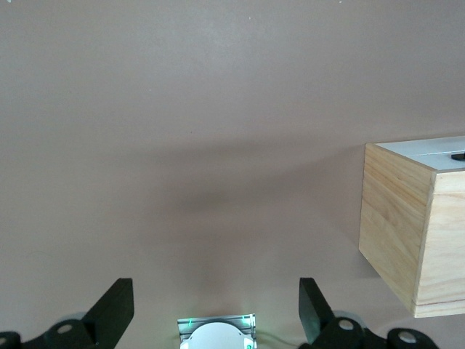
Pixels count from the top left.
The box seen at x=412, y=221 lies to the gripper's right.
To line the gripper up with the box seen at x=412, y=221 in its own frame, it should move 298 mm right and 34 mm down.
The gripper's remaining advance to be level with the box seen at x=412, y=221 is 288 mm.
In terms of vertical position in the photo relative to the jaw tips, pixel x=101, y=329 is further down.
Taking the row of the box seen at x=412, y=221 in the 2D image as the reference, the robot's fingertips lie below it.
